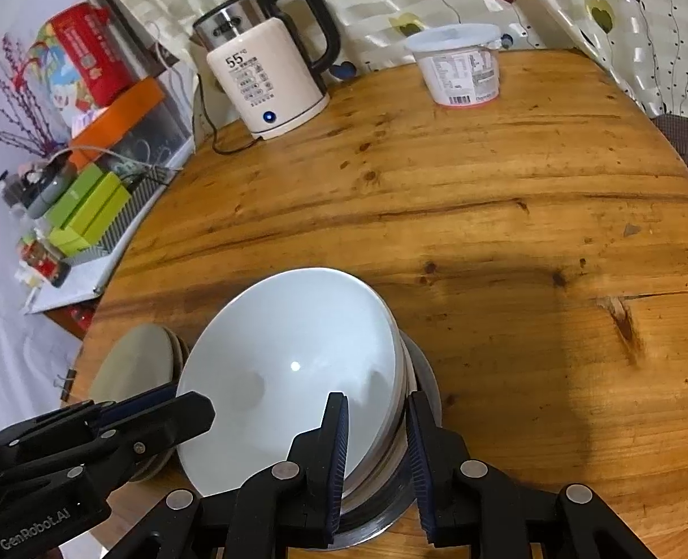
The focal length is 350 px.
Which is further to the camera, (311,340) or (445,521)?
(311,340)

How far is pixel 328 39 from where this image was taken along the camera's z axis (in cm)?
43.4

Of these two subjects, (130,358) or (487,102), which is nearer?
(130,358)

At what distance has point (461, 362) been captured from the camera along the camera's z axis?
0.190 meters

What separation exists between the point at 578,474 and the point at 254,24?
0.599 metres

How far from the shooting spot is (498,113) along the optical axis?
33.3 cm

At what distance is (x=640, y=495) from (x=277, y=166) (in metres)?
0.488

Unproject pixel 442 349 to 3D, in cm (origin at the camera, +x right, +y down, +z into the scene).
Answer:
(5.9, 4.2, 20.0)

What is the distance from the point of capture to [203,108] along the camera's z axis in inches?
23.76

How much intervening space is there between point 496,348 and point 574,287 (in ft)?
0.223

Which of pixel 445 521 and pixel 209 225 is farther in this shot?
pixel 209 225

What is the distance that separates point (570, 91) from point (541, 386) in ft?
1.241

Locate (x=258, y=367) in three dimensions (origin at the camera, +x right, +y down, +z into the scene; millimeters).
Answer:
(-44, 44, 170)

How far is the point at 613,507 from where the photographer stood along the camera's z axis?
104mm

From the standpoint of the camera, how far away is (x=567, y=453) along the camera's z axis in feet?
0.436

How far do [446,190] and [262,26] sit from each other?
1.220 ft

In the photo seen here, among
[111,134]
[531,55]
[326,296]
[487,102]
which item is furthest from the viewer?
[111,134]

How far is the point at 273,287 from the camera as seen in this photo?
0.167 meters

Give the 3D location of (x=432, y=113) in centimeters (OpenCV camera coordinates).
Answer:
(10.3, -20.3, 37.8)

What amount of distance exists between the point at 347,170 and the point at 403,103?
16.0 cm

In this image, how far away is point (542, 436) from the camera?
0.144 m

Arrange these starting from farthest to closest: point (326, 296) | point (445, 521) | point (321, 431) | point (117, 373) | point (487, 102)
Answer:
point (487, 102) > point (117, 373) > point (326, 296) > point (321, 431) > point (445, 521)

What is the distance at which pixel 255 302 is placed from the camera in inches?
6.67
